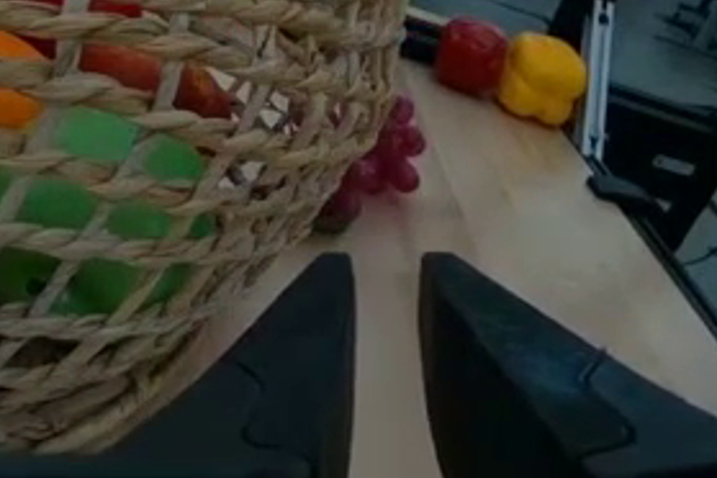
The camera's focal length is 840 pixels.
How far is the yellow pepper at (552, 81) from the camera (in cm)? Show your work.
Actual span ≈ 7.3 cm
Endpoints: (503, 68), (585, 90)
Span in the image = √((585 - 503)² + (90 - 68)²) = 85 px
Distance from the camera = focal length · actual span / span in the image = 840 · 7.3 / 85 = 72.1 cm
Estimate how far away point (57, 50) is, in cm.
19.4
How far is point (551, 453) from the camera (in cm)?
6.3
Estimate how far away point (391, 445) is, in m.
0.312
